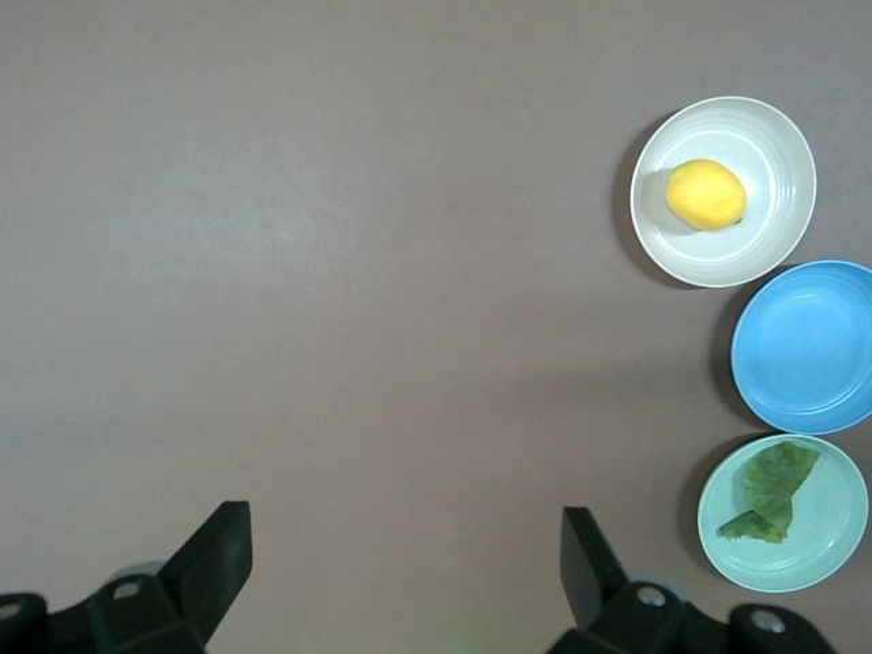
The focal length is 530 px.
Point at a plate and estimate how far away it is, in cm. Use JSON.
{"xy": [740, 132], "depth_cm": 56.0}
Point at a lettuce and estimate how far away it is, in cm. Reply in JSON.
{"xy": [777, 470], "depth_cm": 61.7}
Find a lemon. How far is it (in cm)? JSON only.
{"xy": [703, 191], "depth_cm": 51.9}
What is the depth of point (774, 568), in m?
0.635
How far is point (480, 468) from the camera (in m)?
0.629
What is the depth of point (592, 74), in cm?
56.1
